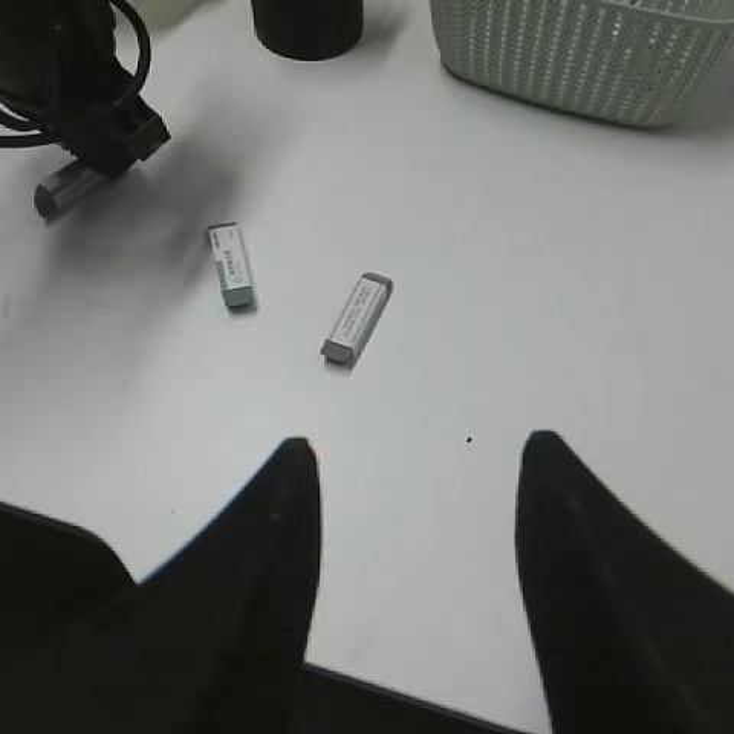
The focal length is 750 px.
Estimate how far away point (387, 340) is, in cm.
38.5
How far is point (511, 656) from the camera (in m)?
0.304
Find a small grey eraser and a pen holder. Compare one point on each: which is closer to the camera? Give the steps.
Small grey eraser: pixel (66, 187), depth ≈ 40.3 cm
Pen holder: pixel (308, 25), depth ≈ 49.0 cm
Comparison: 40.3 < 49.0
Answer: small grey eraser
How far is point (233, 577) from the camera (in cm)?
7.8
